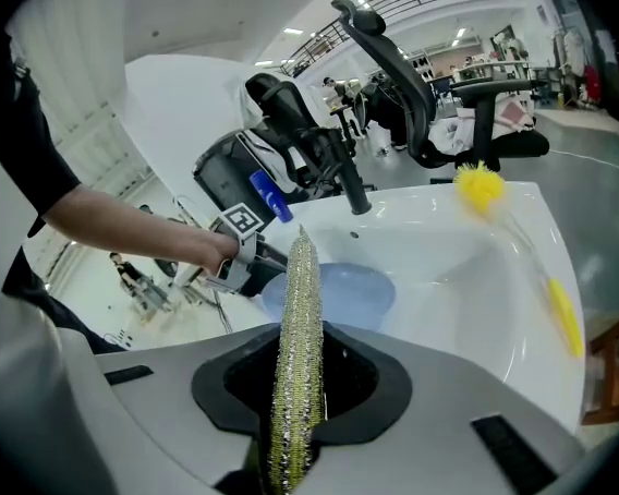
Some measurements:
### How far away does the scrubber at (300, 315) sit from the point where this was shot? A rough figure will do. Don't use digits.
eight centimetres

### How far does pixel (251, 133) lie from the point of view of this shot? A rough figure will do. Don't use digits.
one hundred thirty-two centimetres

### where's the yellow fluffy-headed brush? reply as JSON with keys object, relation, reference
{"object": "yellow fluffy-headed brush", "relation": "on", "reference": "white basin"}

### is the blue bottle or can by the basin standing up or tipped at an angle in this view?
tipped at an angle

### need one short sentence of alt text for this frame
Wrist-camera view of a white basin in a workshop, with a person's arm reaching in holding a gripper device.

